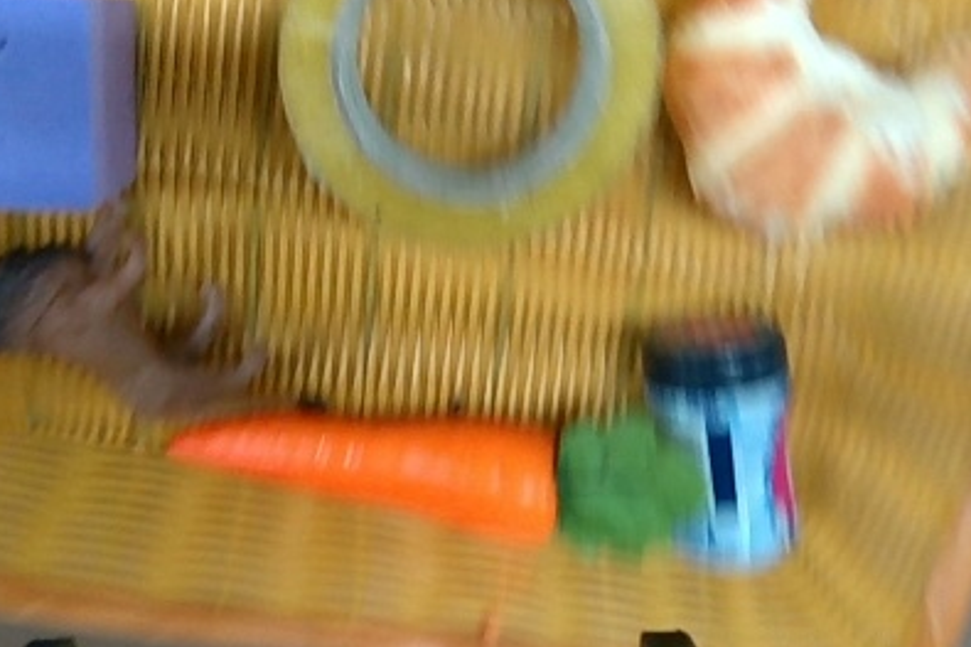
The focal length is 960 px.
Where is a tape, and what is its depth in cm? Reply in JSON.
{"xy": [424, 198], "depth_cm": 29.3}
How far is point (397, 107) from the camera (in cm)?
33.1
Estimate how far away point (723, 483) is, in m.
0.31
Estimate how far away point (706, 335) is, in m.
0.33
